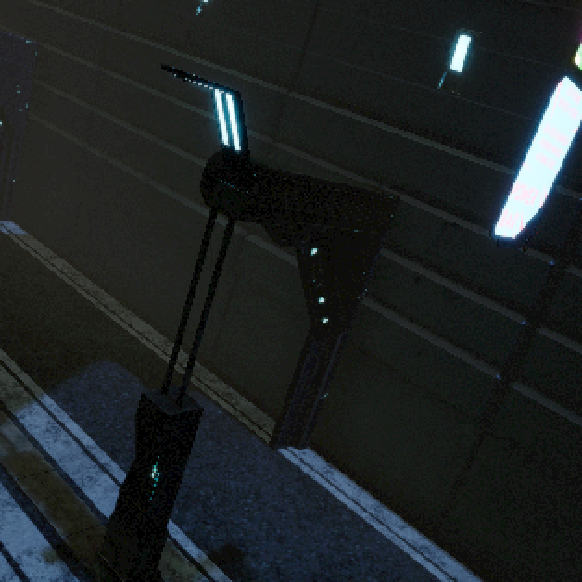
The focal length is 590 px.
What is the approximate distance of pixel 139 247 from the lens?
14674mm

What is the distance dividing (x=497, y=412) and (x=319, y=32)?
7391mm

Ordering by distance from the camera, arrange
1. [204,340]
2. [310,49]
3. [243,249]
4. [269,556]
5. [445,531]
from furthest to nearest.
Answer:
[204,340], [243,249], [310,49], [445,531], [269,556]

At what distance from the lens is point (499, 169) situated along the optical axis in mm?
8670

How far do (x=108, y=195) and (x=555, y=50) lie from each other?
35.9 feet

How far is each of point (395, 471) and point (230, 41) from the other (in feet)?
29.7

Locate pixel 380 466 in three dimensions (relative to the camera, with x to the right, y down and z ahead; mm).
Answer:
(1621, 3140, 10275)

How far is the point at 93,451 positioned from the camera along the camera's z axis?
30.2ft

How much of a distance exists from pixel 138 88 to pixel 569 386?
11308 millimetres

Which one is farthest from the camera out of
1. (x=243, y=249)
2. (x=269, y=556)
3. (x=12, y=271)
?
(x=12, y=271)

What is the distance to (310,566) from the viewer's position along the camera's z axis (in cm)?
810

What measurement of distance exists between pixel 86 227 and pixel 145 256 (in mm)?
2581

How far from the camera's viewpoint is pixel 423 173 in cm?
947

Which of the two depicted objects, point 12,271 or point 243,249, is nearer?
point 243,249

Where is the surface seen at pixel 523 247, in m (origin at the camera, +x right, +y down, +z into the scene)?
(3.28, -0.60, 8.11)

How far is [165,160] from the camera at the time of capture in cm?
1363

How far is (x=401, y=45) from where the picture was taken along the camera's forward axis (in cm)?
997

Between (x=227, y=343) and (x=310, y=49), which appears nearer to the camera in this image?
(x=310, y=49)

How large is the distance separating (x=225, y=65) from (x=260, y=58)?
1240 mm

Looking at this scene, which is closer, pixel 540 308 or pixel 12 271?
pixel 540 308

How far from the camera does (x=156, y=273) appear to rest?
14287mm

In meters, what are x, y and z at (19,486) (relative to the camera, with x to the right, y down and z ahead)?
(-3.56, 2.61, 8.05)

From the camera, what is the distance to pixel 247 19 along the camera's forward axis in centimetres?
1224
